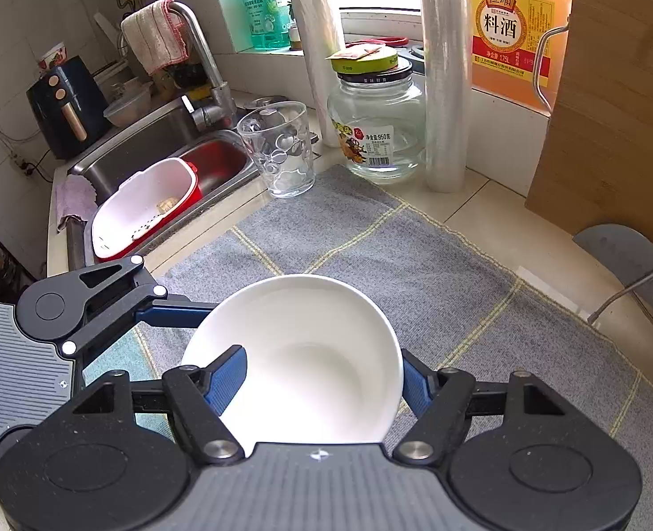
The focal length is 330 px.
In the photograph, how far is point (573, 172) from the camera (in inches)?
7.90

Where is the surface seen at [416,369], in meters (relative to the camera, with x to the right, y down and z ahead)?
(0.033, 0.037, 0.112)

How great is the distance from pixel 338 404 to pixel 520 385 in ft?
0.28

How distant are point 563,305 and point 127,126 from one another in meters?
1.06

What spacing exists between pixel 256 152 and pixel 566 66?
0.31 meters

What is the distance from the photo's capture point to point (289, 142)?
336mm

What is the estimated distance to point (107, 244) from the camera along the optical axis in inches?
18.60

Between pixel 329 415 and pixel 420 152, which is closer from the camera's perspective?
pixel 329 415

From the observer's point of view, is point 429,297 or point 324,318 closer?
point 324,318

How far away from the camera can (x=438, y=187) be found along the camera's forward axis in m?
0.35

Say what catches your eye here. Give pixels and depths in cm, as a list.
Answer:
- red-and-white colander [144, 208]: 53.3 cm
- bowl [313, 328]: 15.8 cm
- sink [153, 150]: 81.1 cm

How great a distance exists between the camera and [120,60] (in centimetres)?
97.1

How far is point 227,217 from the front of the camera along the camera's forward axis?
39.1cm

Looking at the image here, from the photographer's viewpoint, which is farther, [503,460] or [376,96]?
[376,96]

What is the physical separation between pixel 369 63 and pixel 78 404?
342 mm

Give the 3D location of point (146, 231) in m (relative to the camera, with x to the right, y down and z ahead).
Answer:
(-0.245, -0.048, 0.403)

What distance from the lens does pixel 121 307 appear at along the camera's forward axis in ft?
0.48

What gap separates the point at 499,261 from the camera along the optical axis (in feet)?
0.93
